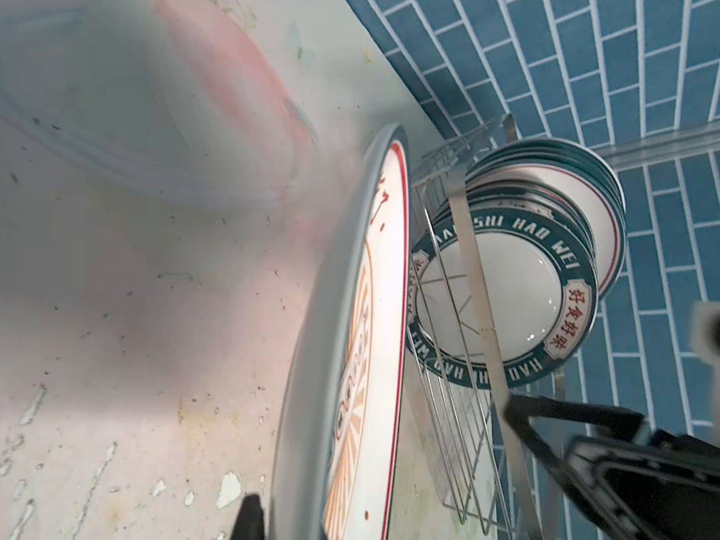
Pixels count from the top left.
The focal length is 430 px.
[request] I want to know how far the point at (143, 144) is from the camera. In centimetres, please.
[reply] Approximately 23.0 centimetres
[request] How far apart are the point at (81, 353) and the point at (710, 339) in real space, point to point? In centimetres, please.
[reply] Approximately 31.3 centimetres
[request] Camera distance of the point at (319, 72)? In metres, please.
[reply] Approximately 0.417 metres
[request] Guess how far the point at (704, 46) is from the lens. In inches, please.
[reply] Approximately 25.3 inches
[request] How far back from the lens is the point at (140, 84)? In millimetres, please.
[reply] Approximately 233 millimetres
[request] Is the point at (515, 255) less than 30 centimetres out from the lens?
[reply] Nope
